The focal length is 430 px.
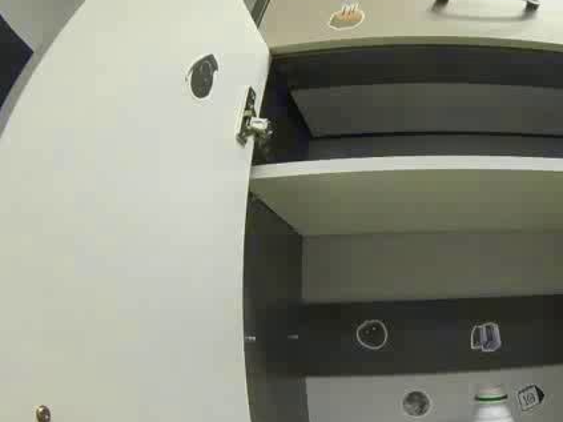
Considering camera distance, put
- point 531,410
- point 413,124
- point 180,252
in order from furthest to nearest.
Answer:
point 413,124 → point 531,410 → point 180,252

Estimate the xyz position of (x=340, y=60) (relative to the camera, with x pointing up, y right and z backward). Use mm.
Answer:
(199, 52, -472)

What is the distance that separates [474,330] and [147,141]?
1.632 feet

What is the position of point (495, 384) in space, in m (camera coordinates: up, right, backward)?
(-0.273, 0.287, -0.487)

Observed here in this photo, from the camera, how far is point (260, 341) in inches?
17.11

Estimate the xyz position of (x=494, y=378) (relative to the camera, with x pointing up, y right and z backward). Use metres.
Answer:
(-0.264, 0.286, -0.490)

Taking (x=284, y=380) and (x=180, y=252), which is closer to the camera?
(x=180, y=252)

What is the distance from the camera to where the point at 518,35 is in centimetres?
38.4

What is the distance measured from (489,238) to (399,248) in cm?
13.4

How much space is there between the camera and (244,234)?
0.40 meters

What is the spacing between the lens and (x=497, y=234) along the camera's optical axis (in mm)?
563

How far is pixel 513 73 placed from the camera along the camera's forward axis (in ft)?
1.45

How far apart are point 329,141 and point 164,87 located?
449mm

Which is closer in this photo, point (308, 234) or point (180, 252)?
point (180, 252)

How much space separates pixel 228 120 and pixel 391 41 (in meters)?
0.20

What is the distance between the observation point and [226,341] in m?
0.34

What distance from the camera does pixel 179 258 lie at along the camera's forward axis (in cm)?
29.5

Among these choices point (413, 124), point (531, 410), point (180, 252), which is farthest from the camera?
point (413, 124)

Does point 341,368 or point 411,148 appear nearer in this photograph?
point 341,368

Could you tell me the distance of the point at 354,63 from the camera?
0.47 metres

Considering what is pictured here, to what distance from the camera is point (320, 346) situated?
0.58 metres

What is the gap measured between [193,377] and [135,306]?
0.08m

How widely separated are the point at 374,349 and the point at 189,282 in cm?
36.0
